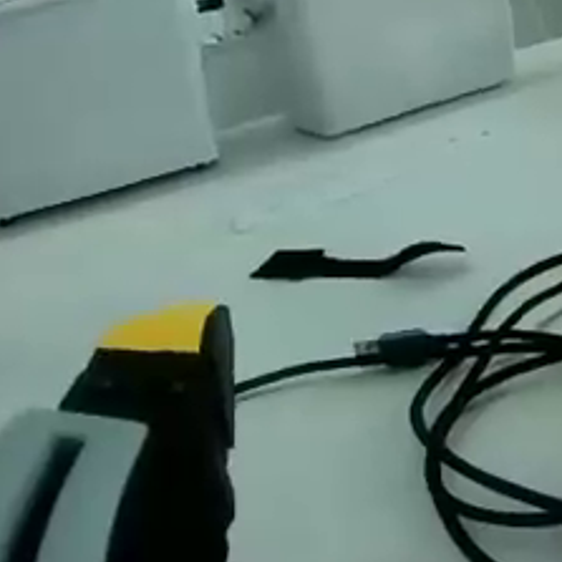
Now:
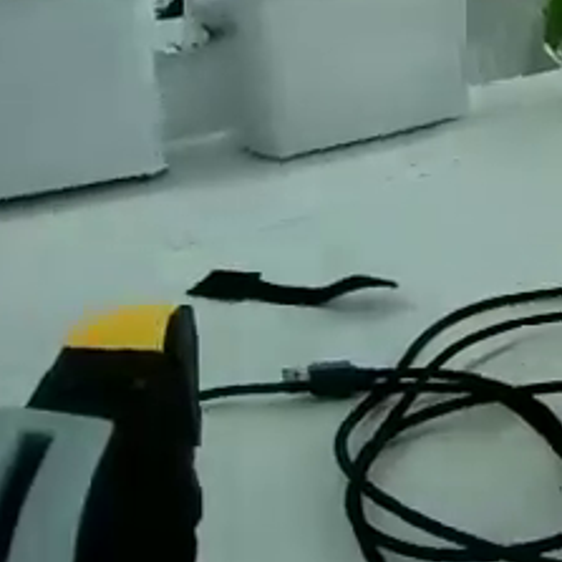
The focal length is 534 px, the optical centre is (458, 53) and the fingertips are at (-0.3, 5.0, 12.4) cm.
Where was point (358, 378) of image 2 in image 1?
[430, 345]
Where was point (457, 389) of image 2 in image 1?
[531, 348]
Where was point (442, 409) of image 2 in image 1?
[516, 370]
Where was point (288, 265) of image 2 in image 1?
[350, 239]
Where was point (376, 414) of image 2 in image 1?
[451, 380]
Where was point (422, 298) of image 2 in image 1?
[489, 259]
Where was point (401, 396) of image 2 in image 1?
[475, 360]
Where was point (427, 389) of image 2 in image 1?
[500, 350]
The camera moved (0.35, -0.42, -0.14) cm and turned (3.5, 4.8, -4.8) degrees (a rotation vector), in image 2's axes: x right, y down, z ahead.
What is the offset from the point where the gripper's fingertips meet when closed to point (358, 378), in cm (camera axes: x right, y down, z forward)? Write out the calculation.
Same point in image 1: (430, 345)
Lens distortion: too large to triangulate
Estimated depth ≈ 18.4 cm
Right of the camera ≈ -4.0 cm
Down from the camera ≈ 13.1 cm
From the fingertips = (right, down, depth) - fingertips = (-4.0, 13.1, 18.4) - (-0.3, 5.0, 12.4) = (-3.7, 8.1, 6.0) cm
Between the fingers? no
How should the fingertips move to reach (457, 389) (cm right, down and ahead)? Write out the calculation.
Same point in image 1: (531, 348)
Lens distortion: too large to triangulate
Estimated depth ≈ 17.6 cm
Right of the camera ≈ -0.1 cm
Down from the camera ≈ 12.9 cm
From the fingertips = (right, down, depth) - fingertips = (-0.1, 12.9, 17.6) - (-0.3, 5.0, 12.4) = (0.2, 7.9, 5.2) cm
Between the fingers? no
